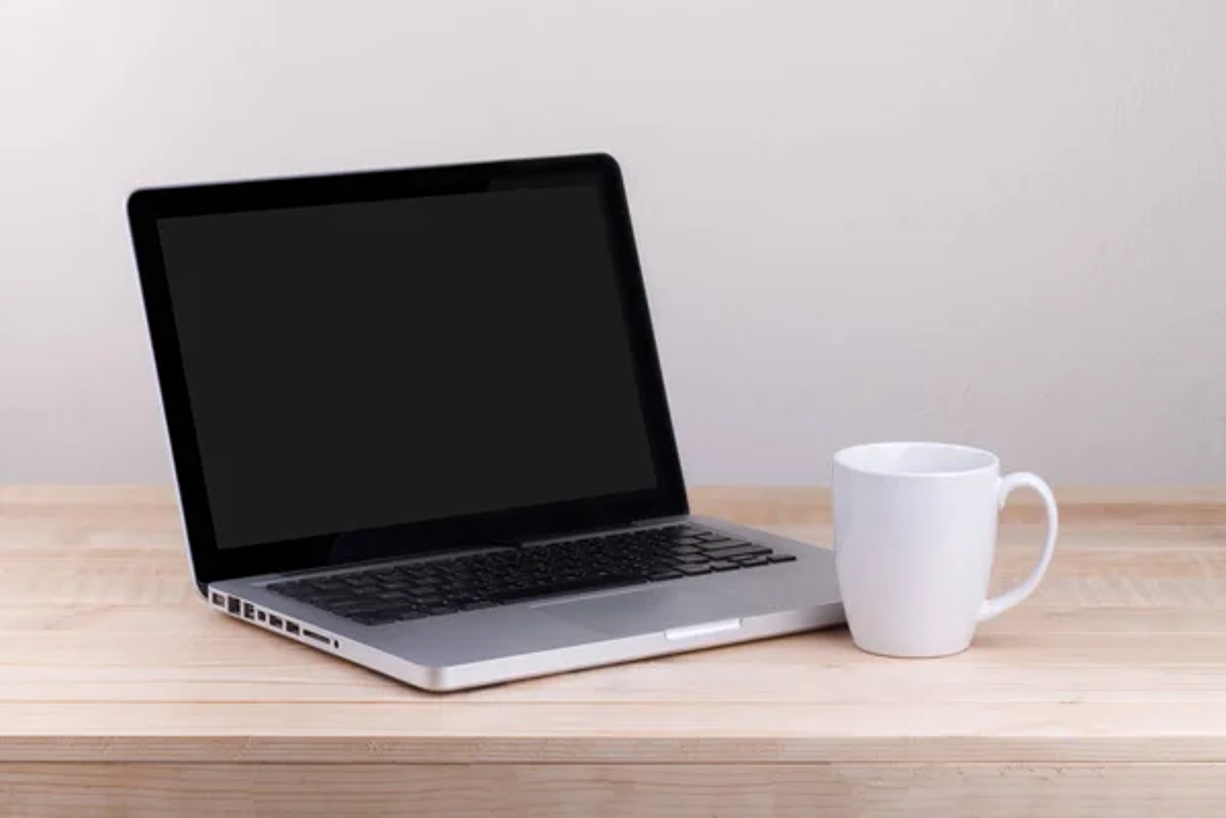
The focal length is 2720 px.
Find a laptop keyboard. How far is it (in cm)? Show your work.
Pixel: (526, 575)
Edges: (268, 587), (787, 555)
Size in pixels = sqrt((787 - 268)**2 + (587 - 555)**2) = 520 px
Actual size ~ 29.1 cm
Depth = focal length * actual size / size in pixels = 2720 * 29.1 / 520 = 152.2 cm
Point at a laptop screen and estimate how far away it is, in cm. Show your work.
Pixel: (403, 360)
Edges: (182, 365), (628, 356)
Size in pixels = sqrt((628 - 182)**2 + (365 - 356)**2) = 446 px
Actual size ~ 26.5 cm
Depth = focal length * actual size / size in pixels = 2720 * 26.5 / 446 = 161.6 cm
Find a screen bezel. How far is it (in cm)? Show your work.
Pixel: (417, 530)
Edges: (152, 346), (663, 387)
Size in pixels = sqrt((663 - 152)**2 + (387 - 346)**2) = 513 px
Actual size ~ 30.2 cm
Depth = focal length * actual size / size in pixels = 2720 * 30.2 / 513 = 160.1 cm
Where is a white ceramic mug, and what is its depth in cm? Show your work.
Pixel: (924, 544)
Edges: (908, 655), (938, 444)
Size in pixels = sqrt((938 - 908)**2 + (655 - 444)**2) = 213 px
Actual size ~ 11.0 cm
Depth = focal length * actual size / size in pixels = 2720 * 11.0 / 213 = 140.5 cm
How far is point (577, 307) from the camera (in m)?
1.677
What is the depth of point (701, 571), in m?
1.532
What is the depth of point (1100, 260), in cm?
211.9
